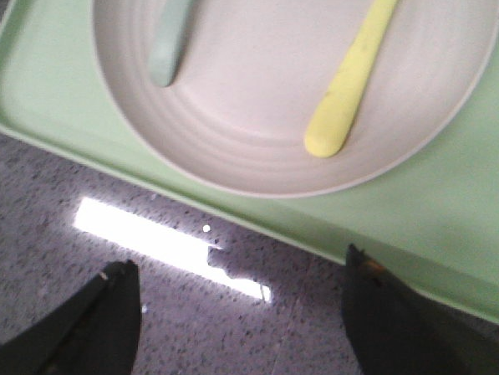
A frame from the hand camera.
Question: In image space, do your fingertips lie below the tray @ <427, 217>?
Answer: Yes.

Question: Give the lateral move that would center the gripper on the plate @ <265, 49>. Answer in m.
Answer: The horizontal offset in the image from the tool tip to the plate @ <265, 49> is 0.017 m to the right.

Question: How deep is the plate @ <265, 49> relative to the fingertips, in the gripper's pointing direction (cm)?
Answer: Along the gripper's pointing direction, the plate @ <265, 49> lies ahead of the fingertips by 17.0 cm.

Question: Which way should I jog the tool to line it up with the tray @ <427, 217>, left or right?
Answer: For alignment with the tray @ <427, 217>, the direction of travel is right.

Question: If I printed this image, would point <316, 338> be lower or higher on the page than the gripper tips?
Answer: In the image, point <316, 338> appears lower than the gripper tips.

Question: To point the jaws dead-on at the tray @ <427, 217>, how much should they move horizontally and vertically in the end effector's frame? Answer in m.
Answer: The sideways and vertical offset from the gripper's axis to the tray @ <427, 217> is 0.108 m to the right and 0.034 m down.

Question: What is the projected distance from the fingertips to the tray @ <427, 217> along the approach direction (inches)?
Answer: In the pointing direction, the distance still to close between the jaws and the tray @ <427, 217> is 4.6 in.

